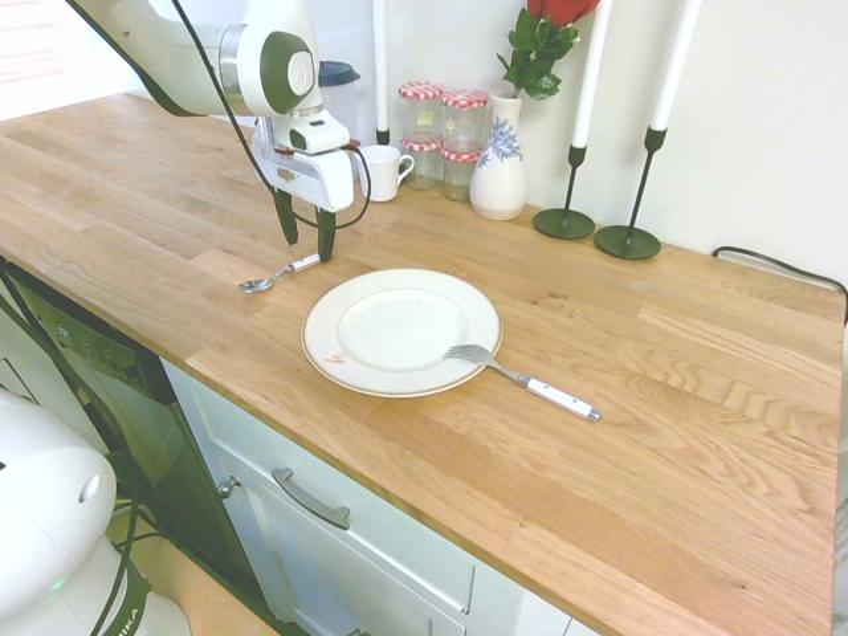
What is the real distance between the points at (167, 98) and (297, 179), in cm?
18.7
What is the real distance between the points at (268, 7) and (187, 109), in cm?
14.6
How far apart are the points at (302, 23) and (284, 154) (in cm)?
16.1
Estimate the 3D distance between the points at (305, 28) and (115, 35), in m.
0.21
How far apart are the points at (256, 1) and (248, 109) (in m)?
0.12
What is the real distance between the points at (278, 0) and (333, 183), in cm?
20.9
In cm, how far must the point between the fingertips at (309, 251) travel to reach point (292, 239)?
4.0
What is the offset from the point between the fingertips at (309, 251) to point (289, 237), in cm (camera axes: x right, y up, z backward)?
-3.4, 2.2, -1.1
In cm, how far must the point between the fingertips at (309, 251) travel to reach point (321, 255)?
5.2
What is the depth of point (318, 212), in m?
0.73
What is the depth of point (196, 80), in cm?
55.9
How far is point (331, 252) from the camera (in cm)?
78.3
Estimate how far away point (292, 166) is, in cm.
72.3
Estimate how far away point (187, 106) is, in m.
0.59
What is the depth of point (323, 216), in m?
0.73
